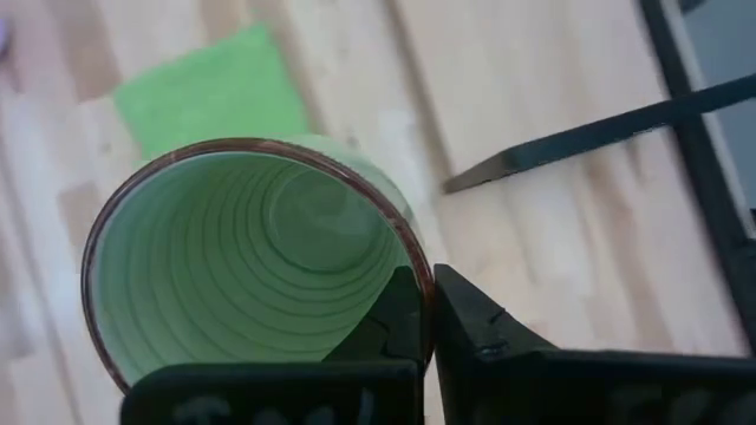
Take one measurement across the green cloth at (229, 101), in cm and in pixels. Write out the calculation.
Real size ≈ 14.9 cm
Endpoints: (137, 141), (288, 76)
Apparent size = √((288 − 137)² + (141 − 76)²) = 164 px
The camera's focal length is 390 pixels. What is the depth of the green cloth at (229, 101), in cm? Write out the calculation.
Distance = focal length × real size ÷ apparent size = 390 × 14.9 ÷ 164 = 35.4 cm
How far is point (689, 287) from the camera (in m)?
0.369
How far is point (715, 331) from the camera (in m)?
0.368
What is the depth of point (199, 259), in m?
0.137
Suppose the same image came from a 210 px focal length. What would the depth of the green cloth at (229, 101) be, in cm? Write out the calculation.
Distance = focal length × real size ÷ apparent size = 210 × 14.9 ÷ 164 = 19.1 cm
